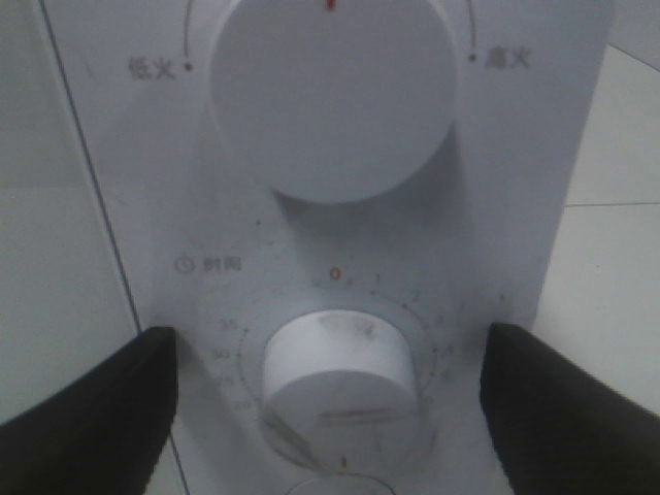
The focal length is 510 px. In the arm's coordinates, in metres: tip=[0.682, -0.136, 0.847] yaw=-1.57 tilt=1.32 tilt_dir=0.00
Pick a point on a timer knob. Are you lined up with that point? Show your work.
Timer knob: pixel (338, 373)
Spot straight below the gripper: (330, 360)
Gap right in the image ≈ 0.002 m
Gap up in the image ≈ -0.007 m
Image right, in the arm's axes = (cos(yaw), sin(yaw)) = (cos(-1.57), sin(-1.57)) = (0.001, -1.000)
Image up, in the arm's axes = (-sin(yaw), cos(yaw)) = (1.000, 0.001)
Move = gap right × image right + gap up × image up = 0.002 × (0.001, -1.000) + (-0.007) × (1.000, 0.001) = (-0.007, -0.002) m
Goal = tip + move = (0.682, -0.136) + (-0.007, -0.002) = (0.675, -0.138) m
Length of the move = √((-0.007)² + (-0.002)²) = 0.007 m
Lined up (within 0.02 m)? 0.007 < 0.02, so yes
